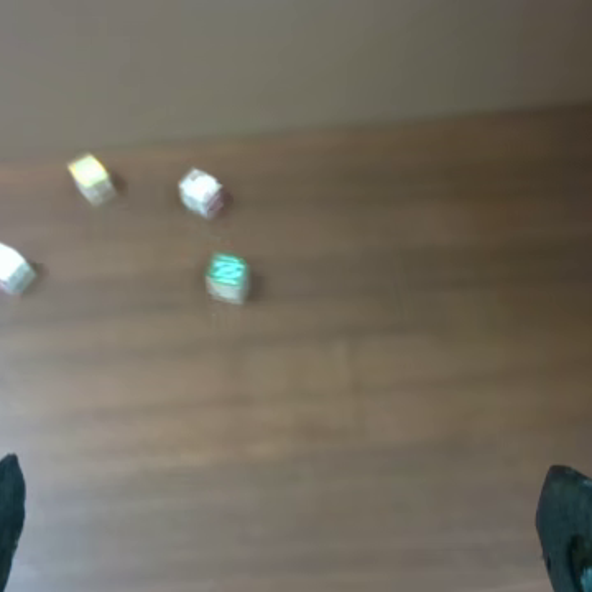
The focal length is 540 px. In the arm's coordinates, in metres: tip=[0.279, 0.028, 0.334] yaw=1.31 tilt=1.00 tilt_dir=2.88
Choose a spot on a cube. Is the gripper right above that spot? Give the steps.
Cube: pixel (229, 272)
Going straight down, the gripper lands: below the image
Offset right in the image ≈ -0.048 m
Offset up in the image ≈ 0.266 m
Image right, in the arm's axes = (cos(yaw), sin(yaw)) = (cos(1.31), sin(1.31)) = (0.258, 0.966)
Image up, in the arm's axes = (-sin(yaw), cos(yaw)) = (-0.966, 0.258)
Move = offset right × image right + offset up × image up = -0.048 × (0.258, 0.966) + 0.266 × (-0.966, 0.258) = (-0.269, 0.022) m
Target = tip + move = (0.279, 0.028) + (-0.269, 0.022) = (0.010, 0.050) m
Length of the move = √((-0.269)² + 0.022²) = 0.270 m
Lined up (within 0.02 m)? 0.270 ≥ 0.02, so no
